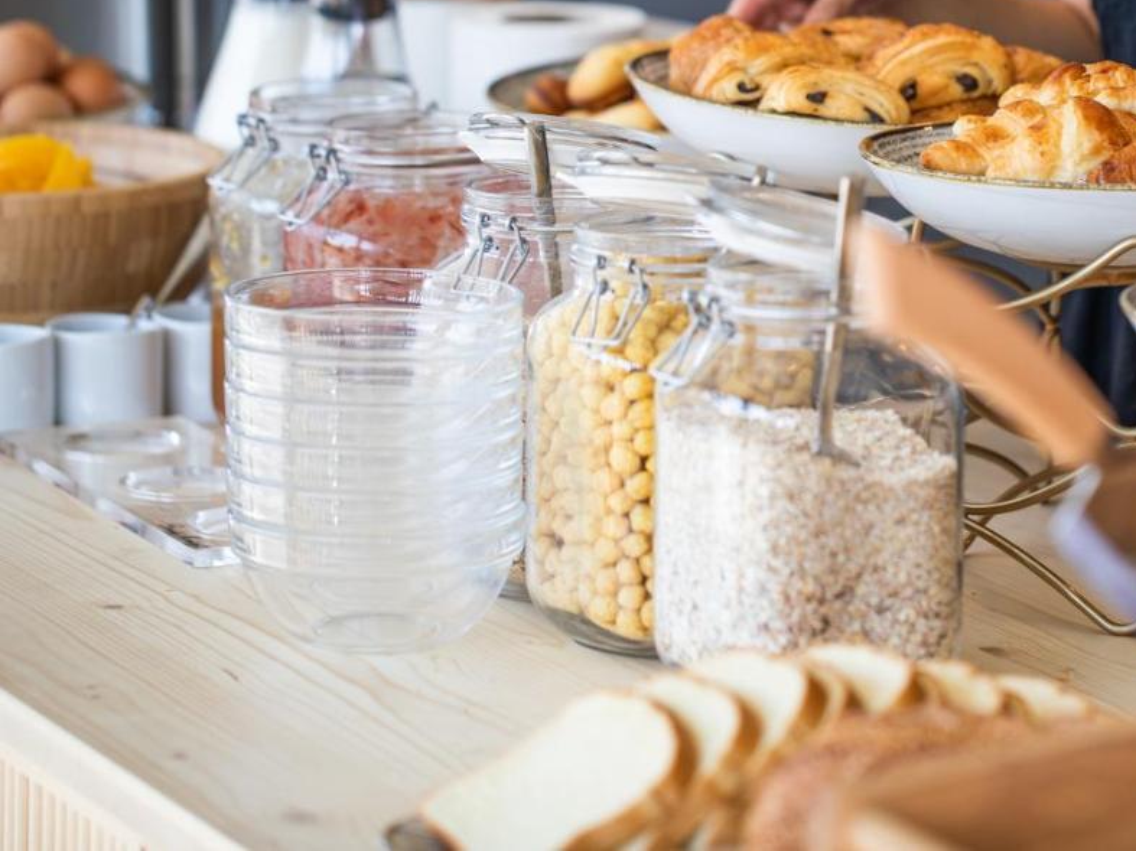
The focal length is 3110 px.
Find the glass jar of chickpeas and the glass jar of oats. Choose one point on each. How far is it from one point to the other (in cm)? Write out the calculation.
Glass jar of chickpeas: pixel (605, 423), depth ≈ 135.4 cm
Glass jar of oats: pixel (800, 457), depth ≈ 125.8 cm
Gap across the image ≈ 9.0 cm
Depth gap = 135.4 - 125.8 = 9.6 cm
Straight-line distance = sqrt(gap across the image^2 + depth gap^2) = sqrt(9.0^2 + 9.6^2) = 13.2 cm
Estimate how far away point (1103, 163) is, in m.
1.390
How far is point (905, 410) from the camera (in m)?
1.298
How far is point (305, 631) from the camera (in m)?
1.397
